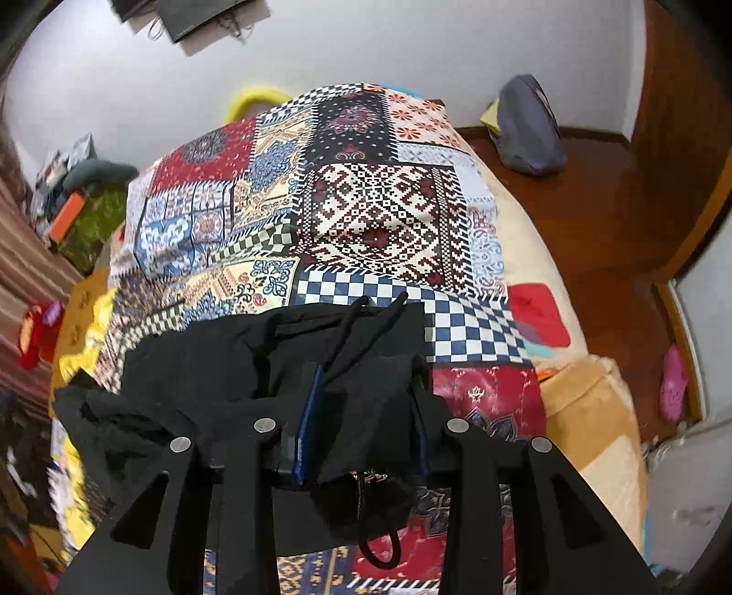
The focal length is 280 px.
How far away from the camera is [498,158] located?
106.2 centimetres

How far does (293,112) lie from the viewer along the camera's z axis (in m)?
0.495

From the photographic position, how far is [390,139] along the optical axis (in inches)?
15.22

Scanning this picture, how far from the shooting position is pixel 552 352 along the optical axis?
10.02 inches

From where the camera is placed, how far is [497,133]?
94.2 cm

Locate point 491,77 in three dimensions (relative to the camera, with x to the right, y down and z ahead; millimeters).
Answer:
(607, -1021, 858)

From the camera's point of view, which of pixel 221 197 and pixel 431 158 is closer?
pixel 431 158

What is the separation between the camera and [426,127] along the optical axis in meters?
0.418

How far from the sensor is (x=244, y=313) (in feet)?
0.935

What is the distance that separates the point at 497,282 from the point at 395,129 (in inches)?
11.54

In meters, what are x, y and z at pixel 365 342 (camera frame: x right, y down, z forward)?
(0.007, 0.032, 0.236)

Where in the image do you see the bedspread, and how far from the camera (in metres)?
(366, 214), 0.360 metres

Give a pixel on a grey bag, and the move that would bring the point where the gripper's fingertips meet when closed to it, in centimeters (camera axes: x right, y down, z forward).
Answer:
(526, 127), offset (69.1, -75.4, 70.3)

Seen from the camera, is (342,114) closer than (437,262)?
No

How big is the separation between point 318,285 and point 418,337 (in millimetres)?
122

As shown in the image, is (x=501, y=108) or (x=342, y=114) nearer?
(x=342, y=114)

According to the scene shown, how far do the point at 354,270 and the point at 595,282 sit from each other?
93.2 centimetres

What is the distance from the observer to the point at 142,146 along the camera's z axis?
3.303ft

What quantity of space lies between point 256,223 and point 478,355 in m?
0.354
